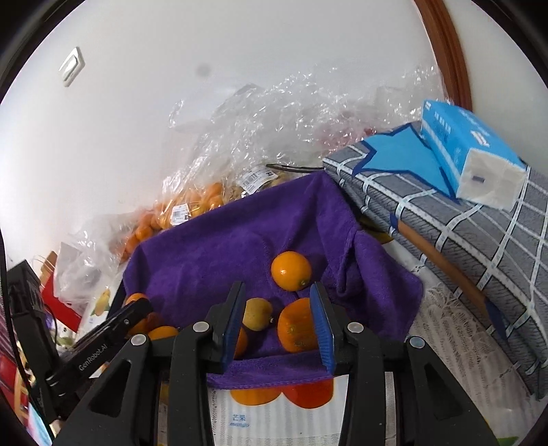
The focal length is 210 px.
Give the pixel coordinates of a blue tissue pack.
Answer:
(469, 148)

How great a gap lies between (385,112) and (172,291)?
45.4cm

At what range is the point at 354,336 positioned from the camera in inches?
2.80

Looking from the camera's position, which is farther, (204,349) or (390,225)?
(390,225)

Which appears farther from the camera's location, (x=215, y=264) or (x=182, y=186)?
(x=182, y=186)

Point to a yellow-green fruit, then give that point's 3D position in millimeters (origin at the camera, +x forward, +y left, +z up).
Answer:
(257,314), at (154, 16, -62)

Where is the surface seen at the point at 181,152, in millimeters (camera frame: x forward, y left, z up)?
(383, 202, 168)

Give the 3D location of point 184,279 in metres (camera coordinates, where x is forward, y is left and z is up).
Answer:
(0.249, 0.121, -0.059)

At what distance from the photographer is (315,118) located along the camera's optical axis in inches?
12.65

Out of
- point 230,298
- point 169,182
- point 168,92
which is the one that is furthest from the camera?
point 169,182

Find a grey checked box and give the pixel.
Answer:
(462,220)

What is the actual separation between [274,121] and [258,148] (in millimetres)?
58

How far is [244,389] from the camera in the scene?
13.2 centimetres

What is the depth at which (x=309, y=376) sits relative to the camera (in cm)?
11.5

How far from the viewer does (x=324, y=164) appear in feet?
0.766

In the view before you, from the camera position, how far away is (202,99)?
330 millimetres

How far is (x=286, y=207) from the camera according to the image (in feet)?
0.841

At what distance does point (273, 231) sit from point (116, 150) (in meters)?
0.445

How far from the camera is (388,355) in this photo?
6.4cm

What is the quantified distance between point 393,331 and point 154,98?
508 mm
